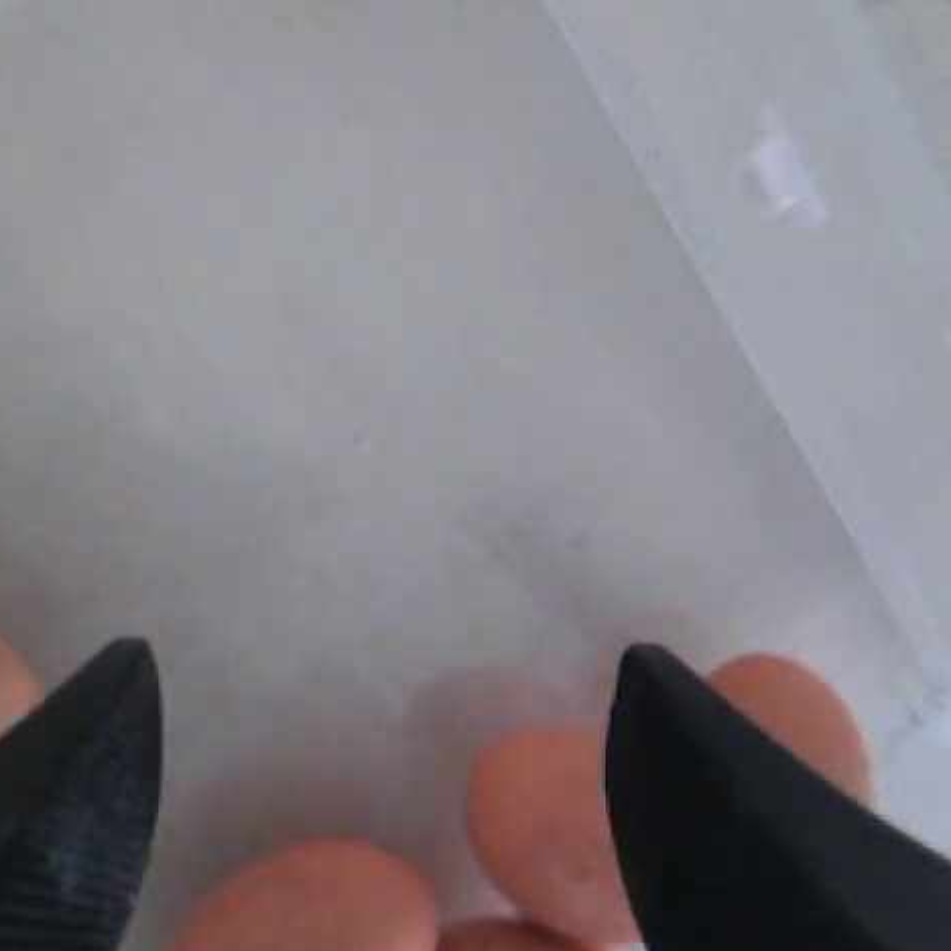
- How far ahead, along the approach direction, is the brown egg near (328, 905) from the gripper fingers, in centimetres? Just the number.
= 4.9
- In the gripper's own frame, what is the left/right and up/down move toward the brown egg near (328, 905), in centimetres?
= 1.2 left and 7.9 down
